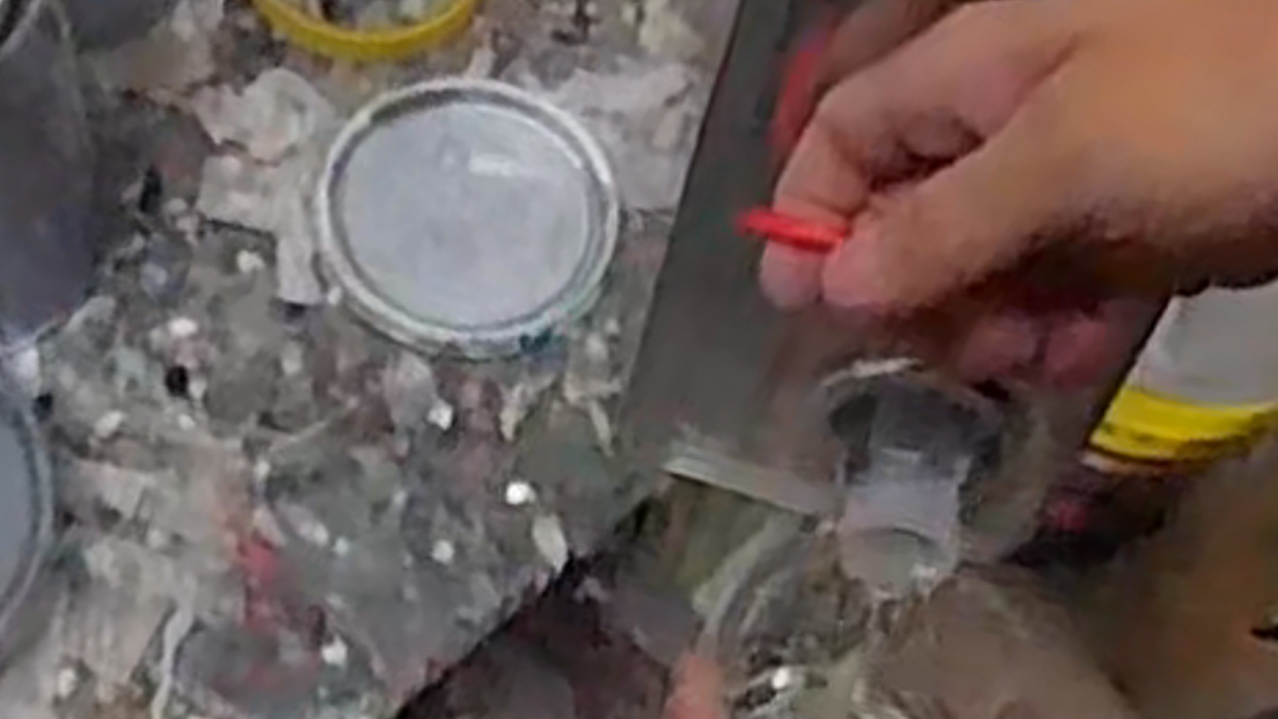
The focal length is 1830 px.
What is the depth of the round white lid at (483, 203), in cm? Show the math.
Opposite edges: (310, 219), (621, 219)
Real size ≈ 10.0 cm
Size in the image = 621 - 310 = 311 px
Distance from the camera = focal length × real size / size in the image = 1830 × 10.0 / 311 = 58.8 cm
